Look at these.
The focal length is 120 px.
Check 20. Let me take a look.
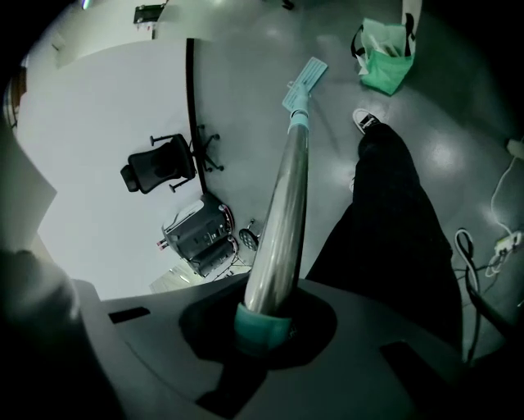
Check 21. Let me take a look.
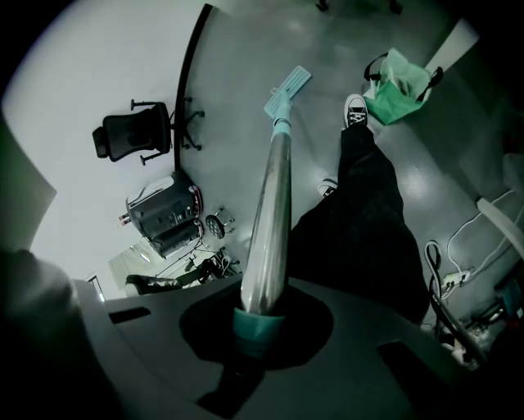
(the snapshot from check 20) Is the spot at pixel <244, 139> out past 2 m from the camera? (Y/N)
N
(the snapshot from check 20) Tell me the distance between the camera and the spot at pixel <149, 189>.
1.31 m
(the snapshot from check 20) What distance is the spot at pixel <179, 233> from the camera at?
1.64 m
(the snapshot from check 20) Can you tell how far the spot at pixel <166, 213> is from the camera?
1.81 m
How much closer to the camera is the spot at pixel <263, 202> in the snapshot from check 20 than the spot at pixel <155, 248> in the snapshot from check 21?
0.43 m
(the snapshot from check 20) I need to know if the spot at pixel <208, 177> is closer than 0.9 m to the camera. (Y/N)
N
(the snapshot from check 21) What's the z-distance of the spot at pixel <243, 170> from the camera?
1.11 m
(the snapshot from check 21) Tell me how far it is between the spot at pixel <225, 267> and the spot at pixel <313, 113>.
2.66 m
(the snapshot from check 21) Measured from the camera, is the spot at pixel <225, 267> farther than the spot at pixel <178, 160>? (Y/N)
Y
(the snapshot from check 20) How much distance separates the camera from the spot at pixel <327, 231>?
0.96 m
